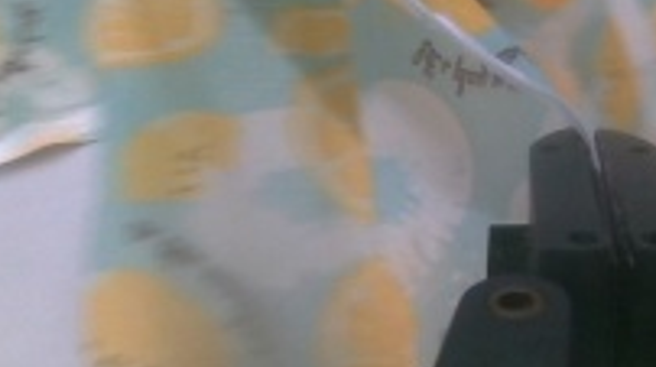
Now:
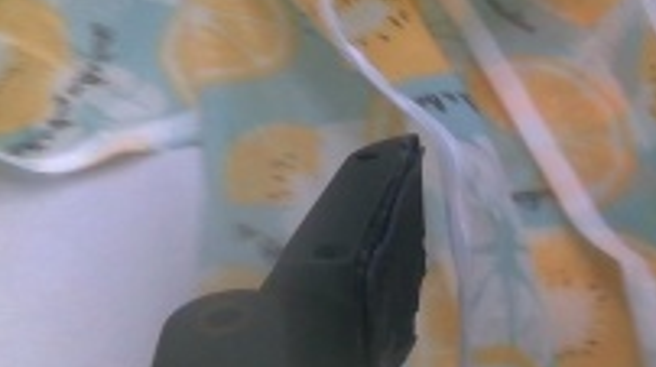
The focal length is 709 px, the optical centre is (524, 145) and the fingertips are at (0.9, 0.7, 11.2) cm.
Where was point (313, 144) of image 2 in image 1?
[230, 134]
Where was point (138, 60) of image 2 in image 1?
[64, 42]
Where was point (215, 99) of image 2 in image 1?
[121, 87]
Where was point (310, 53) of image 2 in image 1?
[232, 35]
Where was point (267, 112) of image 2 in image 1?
[178, 100]
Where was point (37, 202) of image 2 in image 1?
out of view
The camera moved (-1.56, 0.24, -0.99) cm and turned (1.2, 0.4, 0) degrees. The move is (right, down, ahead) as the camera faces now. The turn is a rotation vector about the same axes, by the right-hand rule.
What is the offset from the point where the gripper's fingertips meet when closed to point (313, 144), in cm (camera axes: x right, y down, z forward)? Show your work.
Match in image 1: (230, 134)
Lens distortion: small
With the camera's turn undone = (230, 134) rotated by (-1.2, -0.4, 0) degrees = (224, 149)
Parallax in x = 224 - 313 = -89 px
Pixels from centre = 224 - 524 = -300 px
Depth = (focal length × move right - pixels from centre × move ahead) / parallax = (709 × (-1.56) - (-300) × (-0.99)) / (-89) = (-1106.04 - 297) / (-89) = -1403.04 / (-89) = 15.8 cm
Right of the camera = (x - centre x) × depth / focal length = (313 - 524) × 15.8 / 709 = -4.7 cm
Down from the camera = (y - centre y) × depth / focal length = (144 - 145) × 15.8 / 709 = 0.0 cm
Offset = (right, down, depth) - fingertips = (-4.7, 0.0, 15.8) - (0.9, 0.7, 11.2) = (-5.6, -0.7, 4.6) cm
If I closed now, would that point be between the fingertips? no
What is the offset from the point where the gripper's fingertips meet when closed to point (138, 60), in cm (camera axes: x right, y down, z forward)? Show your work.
Match in image 1: (64, 42)
Lens distortion: small
With the camera's turn undone = (64, 42) rotated by (-1.2, -0.4, 0) degrees = (58, 57)
Parallax in x = 58 - 138 = -80 px
Pixels from centre = 58 - 524 = -466 px
Depth = (focal length × move right - pixels from centre × move ahead) / parallax = (709 × (-1.56) - (-466) × (-0.99)) / (-80) = (-1106.04 - 461.34) / (-80) = -1567.38 / (-80) = 19.6 cm
Right of the camera = (x - centre x) × depth / focal length = (138 - 524) × 19.6 / 709 = -10.7 cm
Down from the camera = (y - centre y) × depth / focal length = (60 - 145) × 19.6 / 709 = -2.3 cm
Offset = (right, down, depth) - fingertips = (-10.7, -2.3, 19.6) - (0.9, 0.7, 11.2) = (-11.6, -3.0, 8.4) cm
If I closed now, would that point be between the fingertips? no
